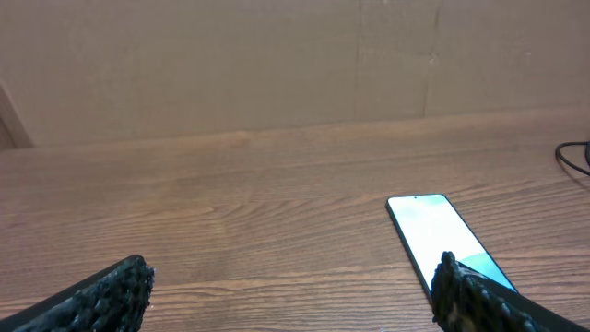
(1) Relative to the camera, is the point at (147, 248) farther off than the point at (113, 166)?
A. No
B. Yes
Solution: A
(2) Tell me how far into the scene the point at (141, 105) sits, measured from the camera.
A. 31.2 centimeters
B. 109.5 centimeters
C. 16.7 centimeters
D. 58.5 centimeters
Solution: D
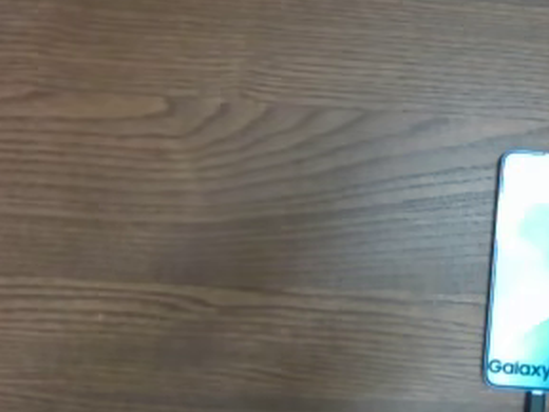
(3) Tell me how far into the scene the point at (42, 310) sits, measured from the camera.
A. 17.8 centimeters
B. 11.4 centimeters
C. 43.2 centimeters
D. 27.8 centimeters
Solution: C
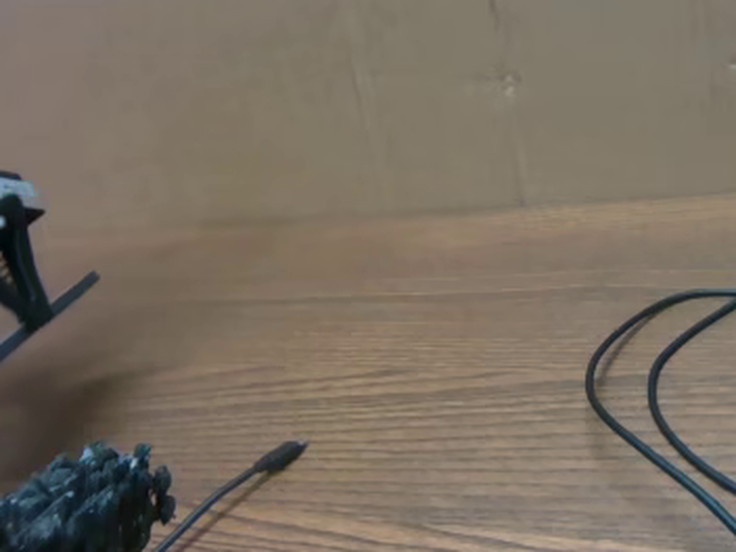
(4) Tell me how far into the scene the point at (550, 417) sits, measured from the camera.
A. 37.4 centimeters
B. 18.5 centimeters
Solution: A
